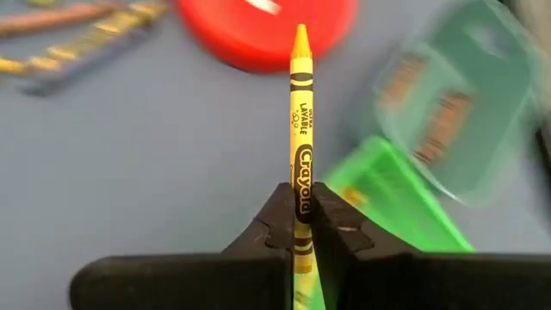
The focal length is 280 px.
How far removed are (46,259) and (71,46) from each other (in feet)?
0.447

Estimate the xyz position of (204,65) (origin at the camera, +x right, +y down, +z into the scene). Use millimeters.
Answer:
(-54, -66, 211)

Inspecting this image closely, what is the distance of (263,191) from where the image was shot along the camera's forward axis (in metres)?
0.211

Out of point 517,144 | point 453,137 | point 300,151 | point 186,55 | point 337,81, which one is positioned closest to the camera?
point 300,151

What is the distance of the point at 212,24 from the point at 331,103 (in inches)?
4.35

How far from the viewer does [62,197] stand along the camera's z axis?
6.91 inches

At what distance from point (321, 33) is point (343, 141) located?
8.7 cm

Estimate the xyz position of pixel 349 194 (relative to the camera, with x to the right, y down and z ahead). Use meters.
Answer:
(0.058, 0.032, 0.225)

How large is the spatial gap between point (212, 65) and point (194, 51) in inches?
0.66

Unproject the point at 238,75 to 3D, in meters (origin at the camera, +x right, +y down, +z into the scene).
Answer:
(-0.029, -0.061, 0.217)

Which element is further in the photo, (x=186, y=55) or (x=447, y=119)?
(x=447, y=119)

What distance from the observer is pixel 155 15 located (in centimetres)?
20.4

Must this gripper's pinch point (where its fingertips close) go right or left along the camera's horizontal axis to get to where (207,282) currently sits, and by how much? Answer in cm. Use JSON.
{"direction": "left", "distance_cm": 1.9}

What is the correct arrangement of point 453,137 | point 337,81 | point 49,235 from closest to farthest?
point 49,235 < point 337,81 < point 453,137

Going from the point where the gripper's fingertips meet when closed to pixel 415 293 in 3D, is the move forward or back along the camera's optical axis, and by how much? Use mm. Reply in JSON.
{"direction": "back", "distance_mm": 72}

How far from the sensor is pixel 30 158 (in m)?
0.173

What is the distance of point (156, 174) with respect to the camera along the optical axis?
0.193 meters

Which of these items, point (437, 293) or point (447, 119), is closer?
point (437, 293)

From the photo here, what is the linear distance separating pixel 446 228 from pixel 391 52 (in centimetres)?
16.2

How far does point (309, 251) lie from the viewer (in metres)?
0.102

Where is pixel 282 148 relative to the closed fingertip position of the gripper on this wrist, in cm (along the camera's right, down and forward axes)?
(-0.5, -2.3, 11.1)

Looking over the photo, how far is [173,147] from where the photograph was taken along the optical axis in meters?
0.198

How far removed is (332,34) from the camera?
21.4cm

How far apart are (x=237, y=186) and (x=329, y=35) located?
0.437 ft

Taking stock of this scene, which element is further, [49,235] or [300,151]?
[49,235]

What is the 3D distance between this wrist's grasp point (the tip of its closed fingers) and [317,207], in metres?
0.021

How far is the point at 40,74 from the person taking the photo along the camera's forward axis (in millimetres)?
180
